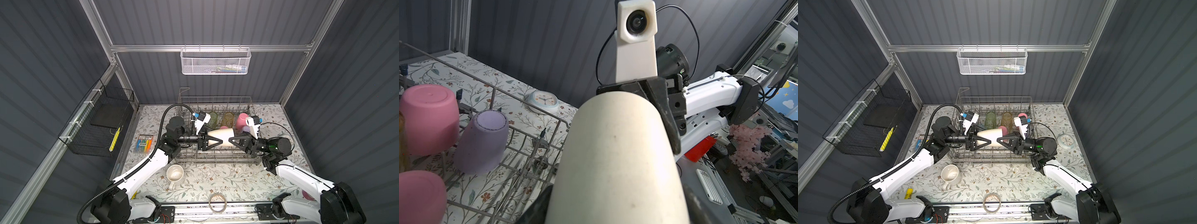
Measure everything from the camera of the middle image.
End to end, the lilac cup at column 484, row 141 spans about 121 millimeters.
